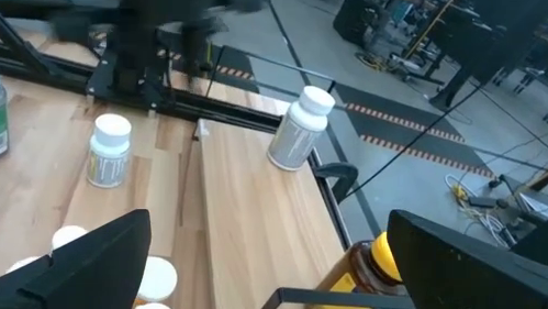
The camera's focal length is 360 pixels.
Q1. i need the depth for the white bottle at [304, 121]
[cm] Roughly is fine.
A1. ~54 centimetres

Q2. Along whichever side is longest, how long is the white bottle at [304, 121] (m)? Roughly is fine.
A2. ~0.14 metres

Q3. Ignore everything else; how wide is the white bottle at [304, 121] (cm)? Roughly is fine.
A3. ~6 centimetres

